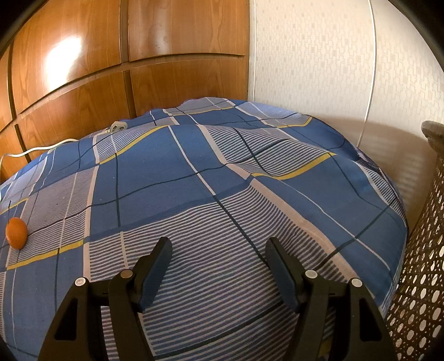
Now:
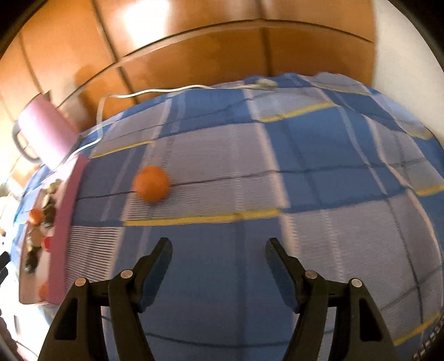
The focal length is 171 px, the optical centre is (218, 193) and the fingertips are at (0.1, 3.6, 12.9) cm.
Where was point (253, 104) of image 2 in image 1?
[96, 149]
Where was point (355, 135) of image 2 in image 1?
[183, 147]
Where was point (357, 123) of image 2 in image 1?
[189, 135]
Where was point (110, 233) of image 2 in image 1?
out of view
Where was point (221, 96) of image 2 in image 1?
[80, 147]
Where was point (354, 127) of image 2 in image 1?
[184, 139]
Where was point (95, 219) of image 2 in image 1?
out of view
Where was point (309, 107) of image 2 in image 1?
[140, 136]
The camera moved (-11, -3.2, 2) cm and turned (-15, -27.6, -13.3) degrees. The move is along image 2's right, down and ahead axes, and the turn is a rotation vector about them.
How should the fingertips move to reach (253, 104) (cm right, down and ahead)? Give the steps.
Same point in image 1: (96, 149)
Lens distortion: too large to triangulate
Depth ≈ 24.2 cm
Right of the camera ≈ 5.7 cm
Down from the camera ≈ -14.3 cm
From the fingertips = (right, down, depth) − fingertips = (5.7, -14.3, 24.2) − (0.1, 3.6, 12.9) = (5.6, -17.9, 11.3) cm
Between the fingers? no
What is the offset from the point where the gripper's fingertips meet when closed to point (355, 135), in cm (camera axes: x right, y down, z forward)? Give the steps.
Same point in image 1: (183, 147)
Lens distortion: too large to triangulate
Depth ≈ 16.9 cm
Right of the camera ≈ 19.1 cm
Down from the camera ≈ -8.2 cm
From the fingertips = (right, down, depth) − fingertips = (19.1, -8.2, 16.9) − (0.1, 3.6, 12.9) = (19.0, -11.8, 4.0) cm
Between the fingers? no
